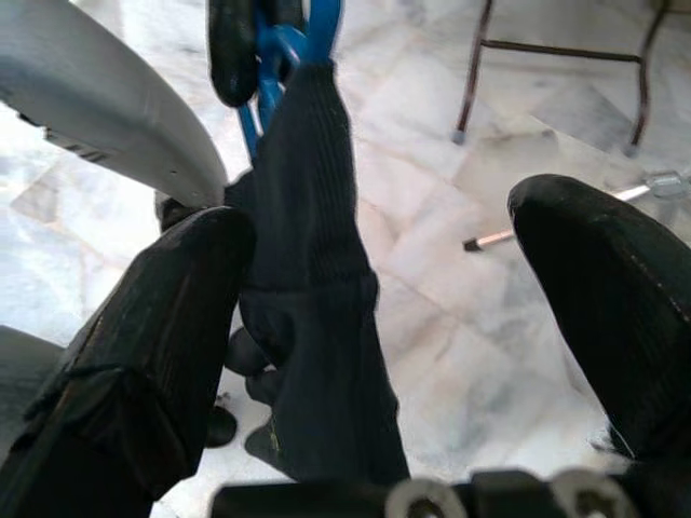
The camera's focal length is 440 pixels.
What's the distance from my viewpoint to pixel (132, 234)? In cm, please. 88.5
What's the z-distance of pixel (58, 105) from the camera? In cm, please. 25.9
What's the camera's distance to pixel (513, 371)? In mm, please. 882
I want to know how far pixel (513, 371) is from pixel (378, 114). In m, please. 0.662
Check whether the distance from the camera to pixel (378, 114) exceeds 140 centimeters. No
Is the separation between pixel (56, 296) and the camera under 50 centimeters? No
